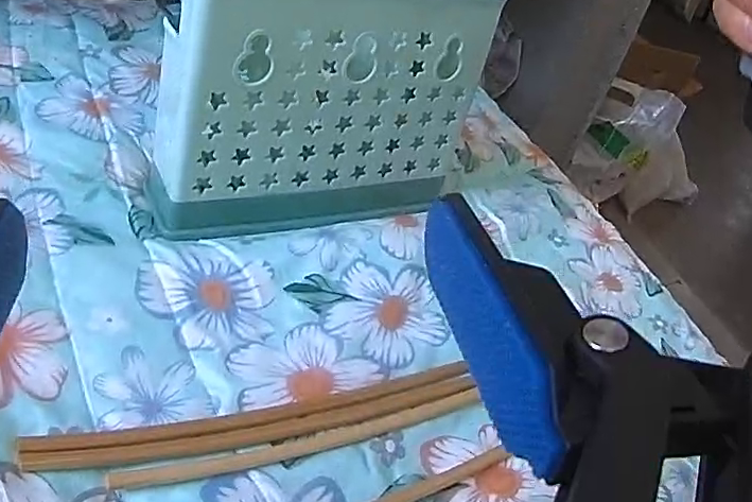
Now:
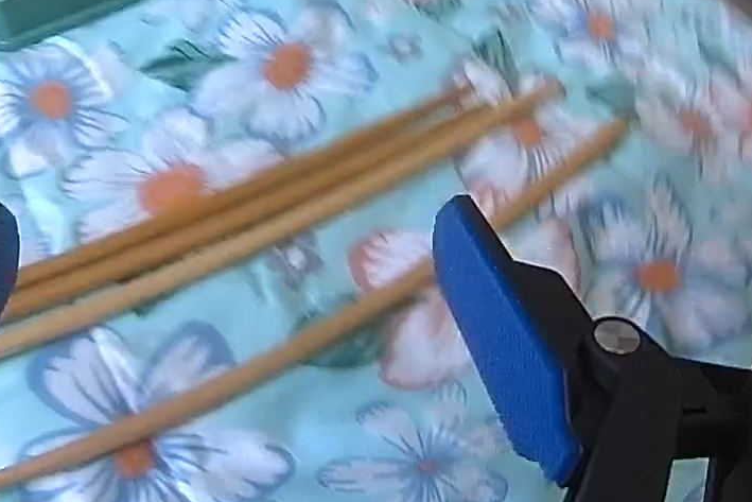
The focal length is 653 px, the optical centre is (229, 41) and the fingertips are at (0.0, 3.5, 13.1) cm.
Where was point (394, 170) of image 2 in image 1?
[455, 400]
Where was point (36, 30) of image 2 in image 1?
[197, 230]
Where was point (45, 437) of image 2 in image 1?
out of view
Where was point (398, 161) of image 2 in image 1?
[458, 395]
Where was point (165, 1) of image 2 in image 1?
[306, 239]
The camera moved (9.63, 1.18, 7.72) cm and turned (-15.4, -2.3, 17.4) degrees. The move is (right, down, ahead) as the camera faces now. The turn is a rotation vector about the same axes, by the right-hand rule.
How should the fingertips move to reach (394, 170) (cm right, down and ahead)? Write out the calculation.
Same point in image 1: (455, 400)
Lens distortion: too large to triangulate
Depth: about 20.3 cm
Right of the camera: about 5.3 cm
Down from the camera: about 4.1 cm
From the fingertips = (right, down, depth) - fingertips = (5.3, 4.1, 20.3) - (0.0, 3.5, 13.1) = (5.3, 0.6, 7.2) cm
Between the fingers? no
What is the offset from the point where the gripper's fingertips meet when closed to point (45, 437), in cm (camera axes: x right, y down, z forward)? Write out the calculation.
Same point in image 1: out of view, so can't triangulate
Depth: about 14.2 cm
Right of the camera: about -4.8 cm
Down from the camera: about 10.3 cm
From the fingertips = (right, down, depth) - fingertips = (-4.8, 10.3, 14.2) - (0.0, 3.5, 13.1) = (-4.8, 6.8, 1.1) cm
Between the fingers? no
